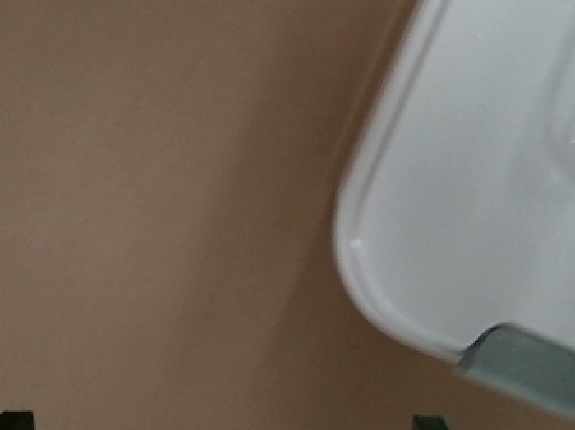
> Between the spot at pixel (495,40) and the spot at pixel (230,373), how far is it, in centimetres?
28.0 centimetres
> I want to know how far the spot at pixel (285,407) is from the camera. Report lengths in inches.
18.0 inches
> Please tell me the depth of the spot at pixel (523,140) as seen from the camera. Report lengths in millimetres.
312 millimetres
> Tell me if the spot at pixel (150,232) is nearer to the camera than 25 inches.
yes
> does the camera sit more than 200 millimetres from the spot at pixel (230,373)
yes
